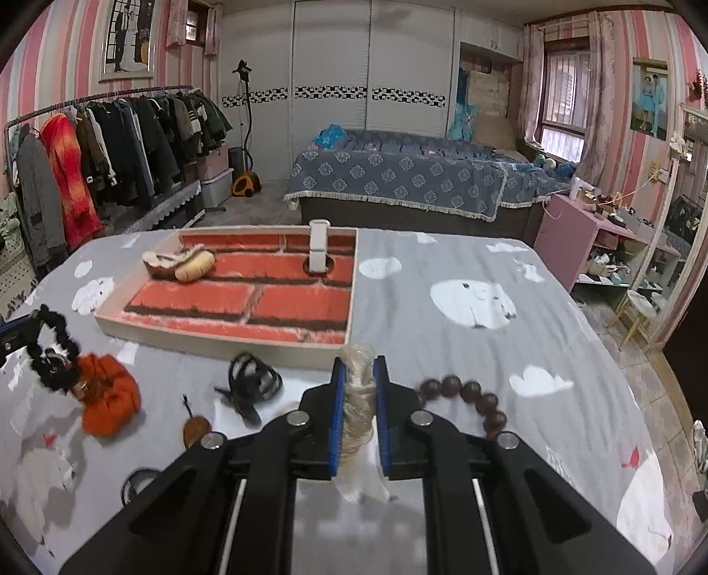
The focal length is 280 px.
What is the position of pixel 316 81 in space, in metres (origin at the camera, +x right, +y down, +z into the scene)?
(-0.455, -2.454, 2.684)

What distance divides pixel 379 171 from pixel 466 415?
58.39 inches

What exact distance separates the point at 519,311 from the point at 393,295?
0.538 ft

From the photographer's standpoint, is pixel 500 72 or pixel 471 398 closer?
pixel 471 398

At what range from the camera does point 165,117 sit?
4.555ft

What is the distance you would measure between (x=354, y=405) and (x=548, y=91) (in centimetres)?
385.0

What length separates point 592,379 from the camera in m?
0.208

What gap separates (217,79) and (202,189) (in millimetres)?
1645

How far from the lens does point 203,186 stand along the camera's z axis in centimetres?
247.3

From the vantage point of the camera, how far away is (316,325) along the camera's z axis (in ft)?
0.970

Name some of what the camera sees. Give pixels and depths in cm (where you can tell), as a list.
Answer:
- tabletop (448, 357): 25.7 cm
- cream bead bracelet (357, 402)

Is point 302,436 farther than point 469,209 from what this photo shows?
No

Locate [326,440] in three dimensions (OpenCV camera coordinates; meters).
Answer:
(-0.007, 0.041, 0.067)

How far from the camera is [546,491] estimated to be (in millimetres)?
39

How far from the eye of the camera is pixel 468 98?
2.749 m

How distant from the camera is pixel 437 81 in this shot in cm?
260.7

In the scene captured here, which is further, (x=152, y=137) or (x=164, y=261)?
(x=152, y=137)

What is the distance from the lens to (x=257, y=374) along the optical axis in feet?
0.641
